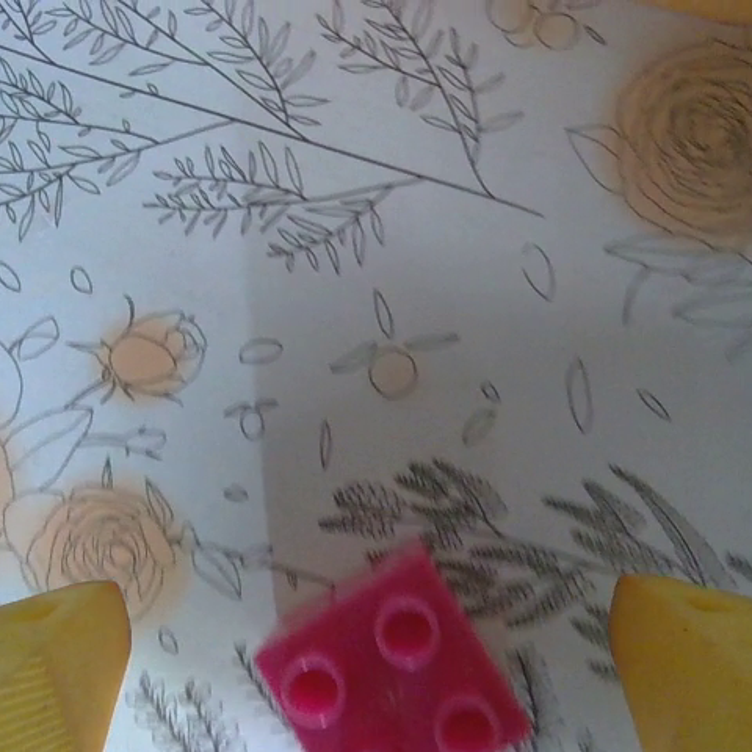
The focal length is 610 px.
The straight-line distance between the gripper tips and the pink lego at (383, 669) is 0.9 cm.
